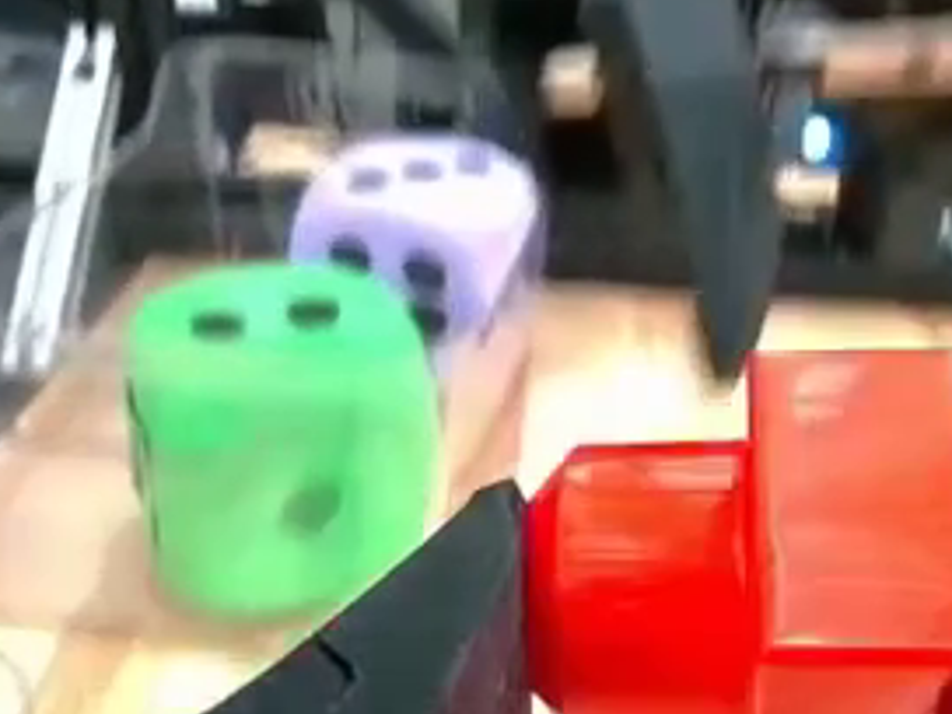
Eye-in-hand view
Q: Turn this picture through a full turn: is the green die @ [278, 362] then on the right or left of it?
A: left
Q: If the screen darkens row by row starting at the bottom, which of the green die @ [278, 362] or the purple die @ [418, 211] goes dark first?
A: the green die
